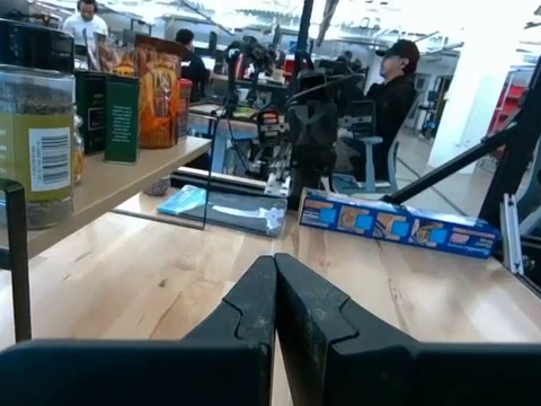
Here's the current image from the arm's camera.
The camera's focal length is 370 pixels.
**Looking at this photo, what's the depth of the surface at [356, 33]? [feet] Answer in a sentence.**
I'd say 14.6 feet.

**How far away does the surface at [19, 294] sit from the point where this was shot? [feet] Tell me briefly.**
0.6 feet from the camera.

**What's the depth to the surface at [30, 74]? [feet] Tell me briefly.**
Close to 0.6 feet.

**What's the camera's distance to the surface at [242, 118]? [feet] Tell me briefly.**
Estimated at 8.1 feet.

**What is the direct line distance between the surface at [242, 118] and the surface at [356, 33]? [feet] Answer in a sentence.**
That's roughly 9.0 feet.

**Compare the depth of the surface at [476, 58] and the surface at [313, 133]. Which is farther? Tell me briefly.**
The surface at [476, 58].

